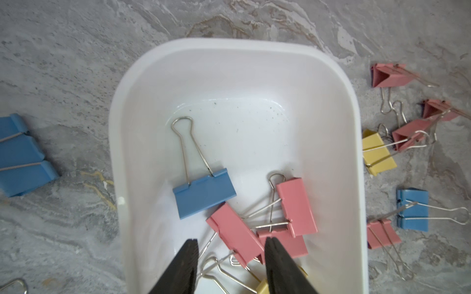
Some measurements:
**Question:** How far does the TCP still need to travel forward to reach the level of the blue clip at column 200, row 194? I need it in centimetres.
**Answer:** 5.0 centimetres.

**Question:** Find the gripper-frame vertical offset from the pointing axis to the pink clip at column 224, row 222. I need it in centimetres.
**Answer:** 2.9 centimetres down.

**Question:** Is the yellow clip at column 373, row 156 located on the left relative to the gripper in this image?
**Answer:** No.

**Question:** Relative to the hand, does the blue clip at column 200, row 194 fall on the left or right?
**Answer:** Left.

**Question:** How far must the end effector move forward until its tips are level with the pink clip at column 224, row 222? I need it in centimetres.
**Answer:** 4.0 centimetres.

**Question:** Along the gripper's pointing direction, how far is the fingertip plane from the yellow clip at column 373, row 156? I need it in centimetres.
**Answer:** 10.5 centimetres.

